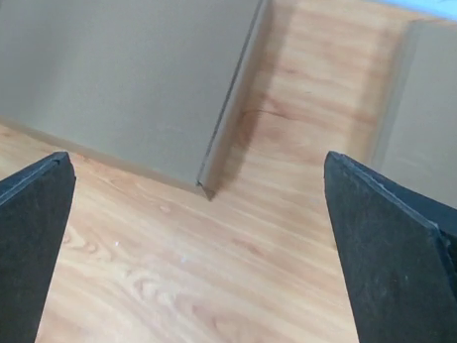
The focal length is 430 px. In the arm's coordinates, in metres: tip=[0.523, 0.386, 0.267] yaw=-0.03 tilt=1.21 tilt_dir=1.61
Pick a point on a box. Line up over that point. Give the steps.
Box: at (113, 62)
Going straight down, the gripper lands at: (246, 219)
Error right in the picture ≈ -0.112 m
Error up in the picture ≈ 0.138 m
Picture right, in the arm's axes = (cos(yaw), sin(yaw)) = (cos(-0.03), sin(-0.03)) = (1.000, -0.030)
Picture up, in the arm's axes = (-sin(yaw), cos(yaw)) = (0.030, 1.000)
Move = error right × picture right + error up × picture up = -0.112 × (1.000, -0.030) + 0.138 × (0.030, 1.000) = (-0.108, 0.141) m
Target = tip + move = (0.523, 0.386) + (-0.108, 0.141) = (0.415, 0.527) m
Distance to move = √((-0.108)² + 0.141²) = 0.178 m
Lined up already (within 0.02 m)? 0.178 ≥ 0.02, so no
